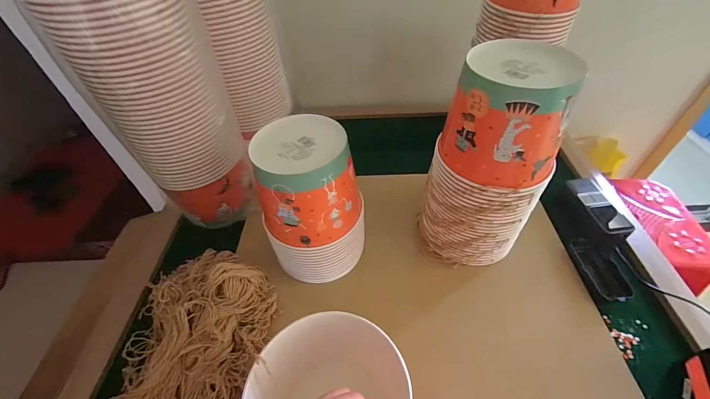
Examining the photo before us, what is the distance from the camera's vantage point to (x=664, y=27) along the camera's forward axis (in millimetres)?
970

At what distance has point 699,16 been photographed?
0.89 metres

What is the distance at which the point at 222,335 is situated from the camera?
17.06 inches

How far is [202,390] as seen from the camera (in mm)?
404

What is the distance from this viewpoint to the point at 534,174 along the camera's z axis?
0.40m

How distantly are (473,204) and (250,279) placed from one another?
346 millimetres

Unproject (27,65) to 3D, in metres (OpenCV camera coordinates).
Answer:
(-0.652, -0.266, 0.621)

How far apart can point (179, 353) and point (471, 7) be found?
0.77 meters

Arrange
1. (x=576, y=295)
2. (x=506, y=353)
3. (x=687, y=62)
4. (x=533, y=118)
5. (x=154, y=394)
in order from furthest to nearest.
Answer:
(x=687, y=62) → (x=576, y=295) → (x=506, y=353) → (x=154, y=394) → (x=533, y=118)

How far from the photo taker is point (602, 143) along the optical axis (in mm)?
1049

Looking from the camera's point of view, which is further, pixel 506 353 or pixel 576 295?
pixel 576 295

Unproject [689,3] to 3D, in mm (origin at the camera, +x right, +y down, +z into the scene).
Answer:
(965, -565, 899)

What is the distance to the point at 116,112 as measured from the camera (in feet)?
1.34

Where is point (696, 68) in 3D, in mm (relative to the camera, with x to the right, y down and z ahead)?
(1023, -393, 933)

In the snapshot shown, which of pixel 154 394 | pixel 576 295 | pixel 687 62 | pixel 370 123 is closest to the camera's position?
pixel 154 394

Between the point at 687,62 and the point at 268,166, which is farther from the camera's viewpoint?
the point at 687,62

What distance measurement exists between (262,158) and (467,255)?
0.36m

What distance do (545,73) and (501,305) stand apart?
335 mm

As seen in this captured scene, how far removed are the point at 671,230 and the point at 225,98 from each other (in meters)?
1.05

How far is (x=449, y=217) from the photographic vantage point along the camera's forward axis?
1.593 ft

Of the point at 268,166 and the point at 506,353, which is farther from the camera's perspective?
the point at 506,353

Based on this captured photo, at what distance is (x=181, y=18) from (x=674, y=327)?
79.8cm

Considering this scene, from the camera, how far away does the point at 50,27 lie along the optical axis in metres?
0.34
